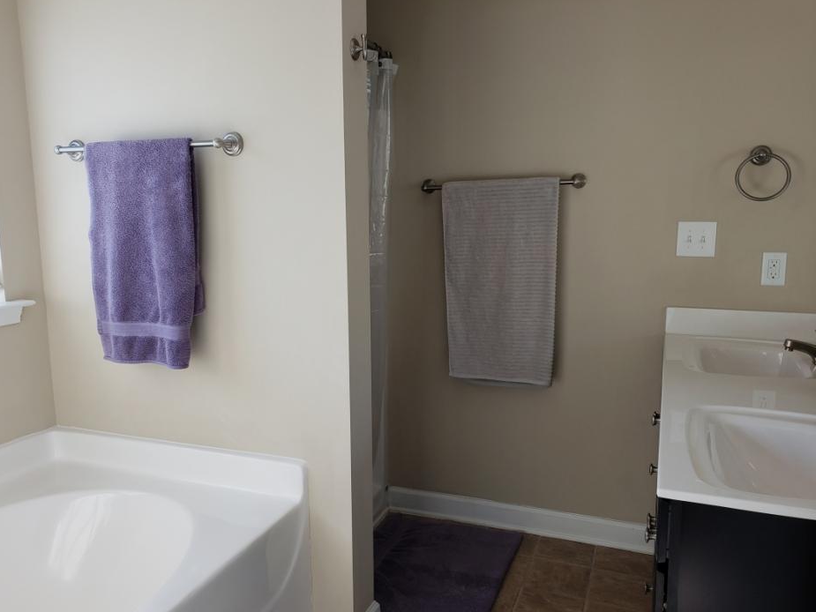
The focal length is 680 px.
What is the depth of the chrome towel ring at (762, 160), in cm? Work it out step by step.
Edge pixels: (780, 155), (745, 198)
Actual span ≈ 19.1 cm
Span in the image = √((780 − 745)² + (198 − 155)²) = 55 px
Distance = focal length × actual span / span in the image = 680 × 19.1 / 55 = 236.1 cm
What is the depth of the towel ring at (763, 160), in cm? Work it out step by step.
Edge pixels: (780, 154), (744, 198)
Actual span ≈ 19.2 cm
Span in the image = √((780 − 744)² + (198 − 154)²) = 57 px
Distance = focal length × actual span / span in the image = 680 × 19.2 / 57 = 229.1 cm
